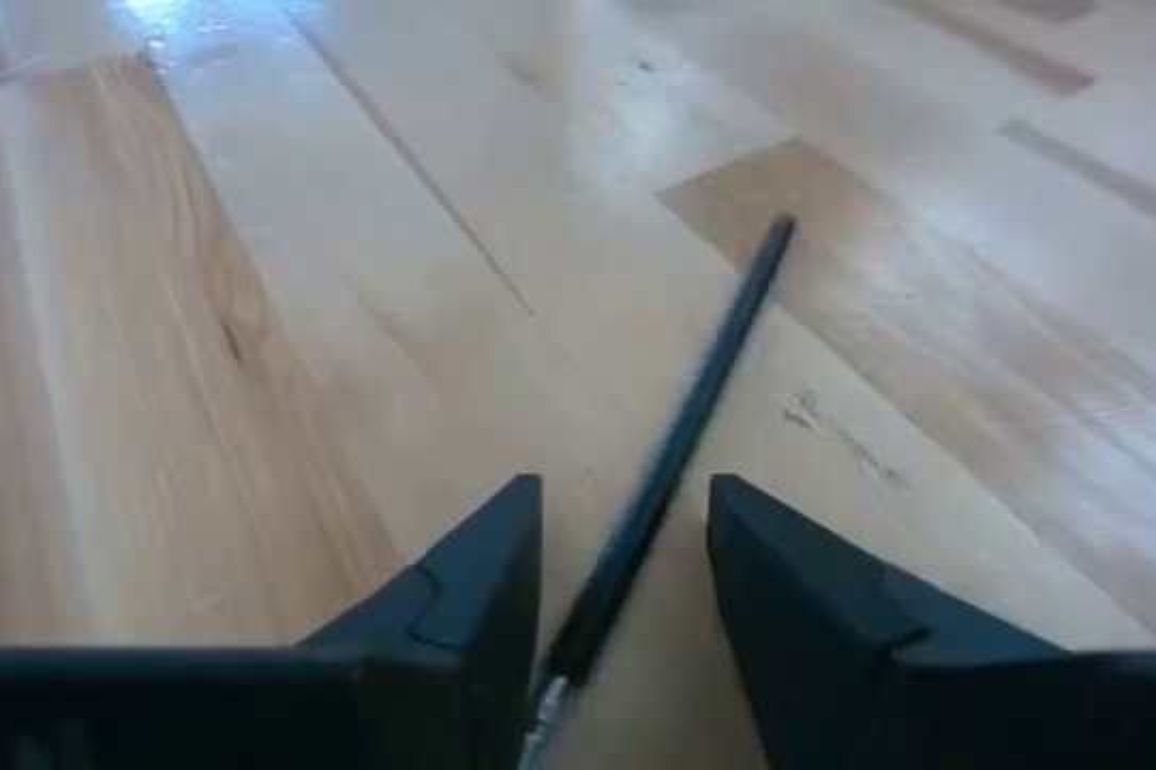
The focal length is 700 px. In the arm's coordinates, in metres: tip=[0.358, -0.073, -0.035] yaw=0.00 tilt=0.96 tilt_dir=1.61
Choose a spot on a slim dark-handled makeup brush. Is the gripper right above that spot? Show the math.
Slim dark-handled makeup brush: pixel (709, 396)
Where the gripper would land: (631, 524)
Gap right in the picture: about 0.016 m
Gap up in the picture: about 0.025 m
Picture right, in the arm's axes = (cos(yaw), sin(yaw)) = (cos(0.00), sin(0.00)) = (1.000, 0.000)
Picture up, in the arm's axes = (-sin(yaw), cos(yaw)) = (0.000, 1.000)
Move = gap right * picture right + gap up * picture up = 0.016 * (1.000, 0.000) + 0.025 * (0.000, 1.000) = (0.016, 0.025) m
New position = tip + move = (0.358, -0.073) + (0.016, 0.025) = (0.374, -0.048) m
Distance to move = sqrt(0.016^2 + 0.025^2) = 0.030 m
Lined up (within 0.02 m)? 0.030 >= 0.02, so no
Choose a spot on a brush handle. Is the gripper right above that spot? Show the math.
Brush handle: pixel (596, 610)
Where the gripper would land: (631, 524)
Gap right in the picture: about -0.006 m
Gap up in the picture: about -0.015 m
Picture right, in the arm's axes = (cos(yaw), sin(yaw)) = (cos(0.00), sin(0.00)) = (1.000, 0.000)
Picture up, in the arm's axes = (-sin(yaw), cos(yaw)) = (0.000, 1.000)
Move = gap right * picture right + gap up * picture up = -0.006 * (1.000, 0.000) + (-0.015) * (0.000, 1.000) = (-0.006, -0.015) m
New position = tip + move = (0.358, -0.073) + (-0.006, -0.015) = (0.352, -0.088) m
Distance to move = sqrt((-0.006)^2 + (-0.015)^2) = 0.016 m
Lined up (within 0.02 m)? 0.016 < 0.02, so yes
